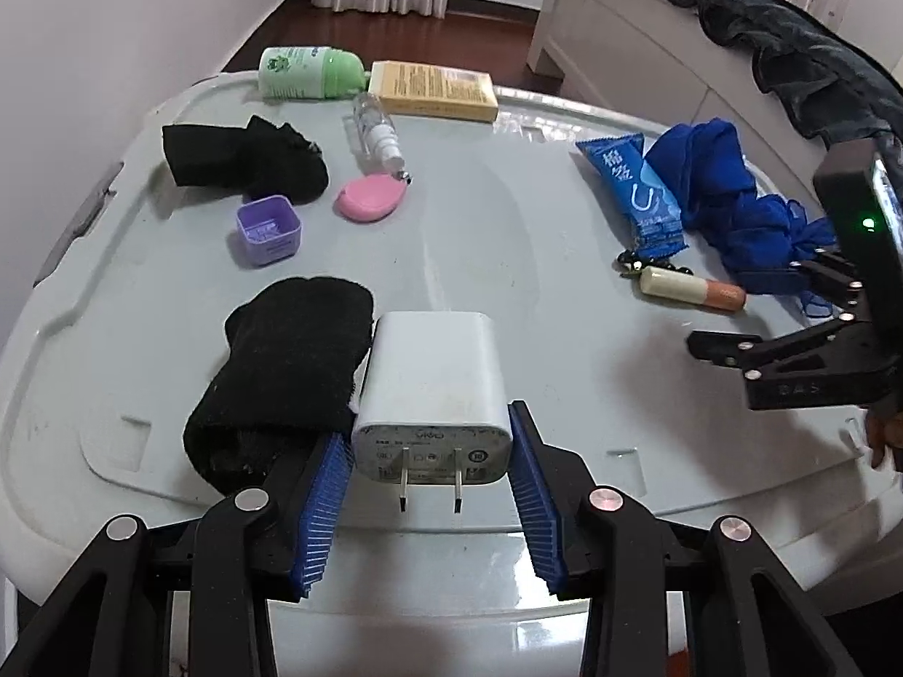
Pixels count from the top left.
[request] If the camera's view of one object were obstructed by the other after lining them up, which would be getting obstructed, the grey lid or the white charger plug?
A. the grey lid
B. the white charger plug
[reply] A. the grey lid
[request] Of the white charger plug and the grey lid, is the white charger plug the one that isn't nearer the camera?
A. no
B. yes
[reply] A. no
